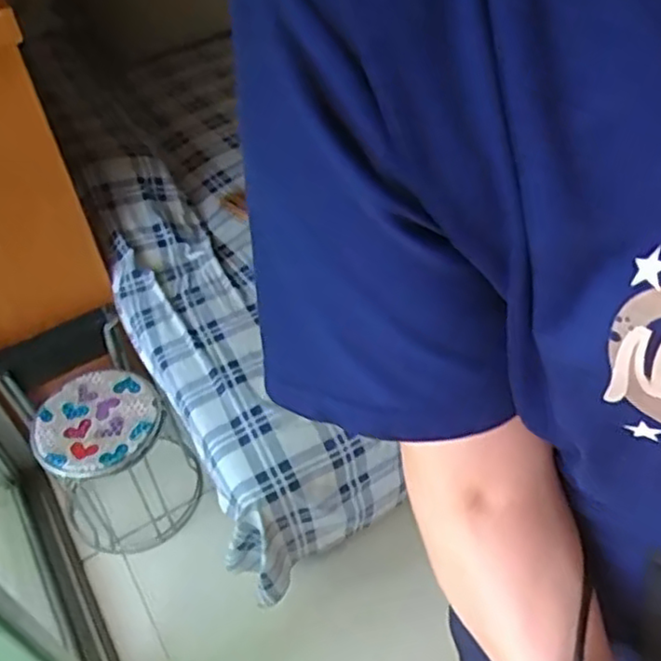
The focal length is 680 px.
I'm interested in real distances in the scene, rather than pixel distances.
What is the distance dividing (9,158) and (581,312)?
4.412ft

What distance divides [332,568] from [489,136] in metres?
1.31

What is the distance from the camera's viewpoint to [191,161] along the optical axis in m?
1.71

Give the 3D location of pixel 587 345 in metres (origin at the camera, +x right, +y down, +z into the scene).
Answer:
(0.086, 0.005, 0.230)

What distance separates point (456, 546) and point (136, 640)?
1.13 m

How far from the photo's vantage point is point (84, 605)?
136.3 cm

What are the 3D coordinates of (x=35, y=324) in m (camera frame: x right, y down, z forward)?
(-0.684, -0.014, 1.590)

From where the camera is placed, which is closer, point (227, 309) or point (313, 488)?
point (313, 488)

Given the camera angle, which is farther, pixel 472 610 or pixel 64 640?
pixel 64 640

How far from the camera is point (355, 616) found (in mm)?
1334

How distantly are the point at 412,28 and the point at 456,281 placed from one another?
0.309ft

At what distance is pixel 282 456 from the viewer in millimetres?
1055

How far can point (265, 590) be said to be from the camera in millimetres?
1185

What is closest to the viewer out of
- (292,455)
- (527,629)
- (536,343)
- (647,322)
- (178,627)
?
(647,322)

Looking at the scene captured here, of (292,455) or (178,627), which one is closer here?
(292,455)

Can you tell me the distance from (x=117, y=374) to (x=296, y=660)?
660mm

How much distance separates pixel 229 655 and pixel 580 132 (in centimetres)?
130.5

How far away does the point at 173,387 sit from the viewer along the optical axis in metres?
1.21

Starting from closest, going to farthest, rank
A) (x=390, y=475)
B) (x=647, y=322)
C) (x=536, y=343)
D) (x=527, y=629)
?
(x=647, y=322)
(x=536, y=343)
(x=527, y=629)
(x=390, y=475)

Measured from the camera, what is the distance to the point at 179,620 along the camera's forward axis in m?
1.34

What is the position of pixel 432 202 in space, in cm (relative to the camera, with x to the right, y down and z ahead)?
(3.3, -4.1, 21.9)

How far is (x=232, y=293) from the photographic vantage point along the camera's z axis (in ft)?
4.26

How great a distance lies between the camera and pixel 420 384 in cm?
29.6
